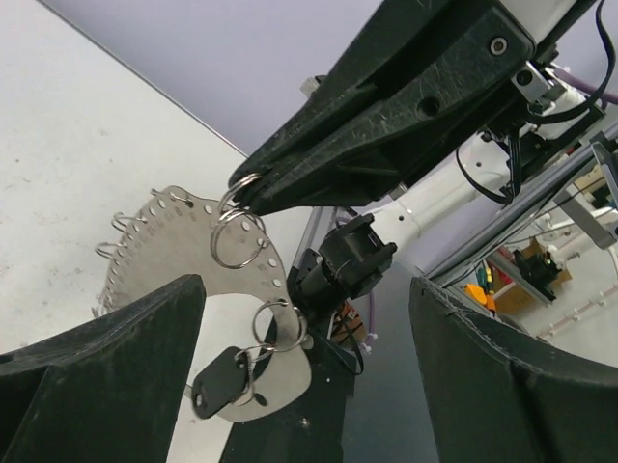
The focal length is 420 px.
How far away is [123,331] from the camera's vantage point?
3.62 inches

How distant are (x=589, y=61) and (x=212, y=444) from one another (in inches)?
30.45

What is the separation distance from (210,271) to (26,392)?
110mm

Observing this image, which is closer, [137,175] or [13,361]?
[13,361]

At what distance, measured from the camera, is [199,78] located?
76.8cm

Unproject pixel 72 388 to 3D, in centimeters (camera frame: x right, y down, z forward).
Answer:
(-4.1, 2.7, 7.3)

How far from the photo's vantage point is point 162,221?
0.570ft

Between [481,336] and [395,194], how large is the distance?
143 mm

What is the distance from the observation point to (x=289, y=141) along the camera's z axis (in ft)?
0.53

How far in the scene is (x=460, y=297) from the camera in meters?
0.92

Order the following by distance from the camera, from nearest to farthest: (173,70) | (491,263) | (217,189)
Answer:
1. (217,189)
2. (173,70)
3. (491,263)

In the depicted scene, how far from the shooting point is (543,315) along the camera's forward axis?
8.114 feet

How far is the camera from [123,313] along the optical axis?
0.343 ft

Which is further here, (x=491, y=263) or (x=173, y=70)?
(x=491, y=263)

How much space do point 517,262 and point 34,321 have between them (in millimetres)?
1404

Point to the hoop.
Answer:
[122,223]

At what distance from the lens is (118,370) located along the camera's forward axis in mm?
88

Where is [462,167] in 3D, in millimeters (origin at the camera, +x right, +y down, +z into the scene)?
(187, -78, 505)
